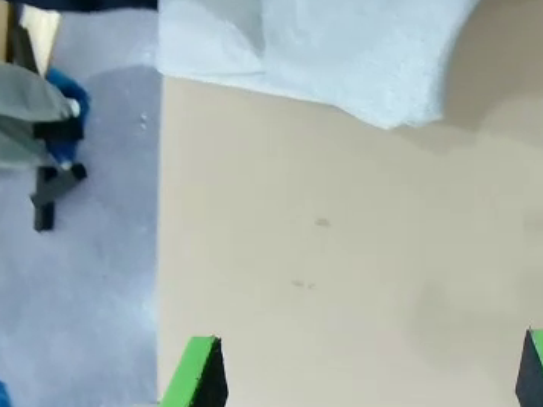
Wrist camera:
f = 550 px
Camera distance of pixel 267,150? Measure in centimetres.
45.2cm
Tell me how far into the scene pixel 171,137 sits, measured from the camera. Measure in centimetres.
51.6cm
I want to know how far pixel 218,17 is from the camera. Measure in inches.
18.0in
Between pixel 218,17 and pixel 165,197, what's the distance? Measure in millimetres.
181mm
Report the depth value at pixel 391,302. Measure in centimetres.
40.6cm
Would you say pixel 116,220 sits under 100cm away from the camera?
nope
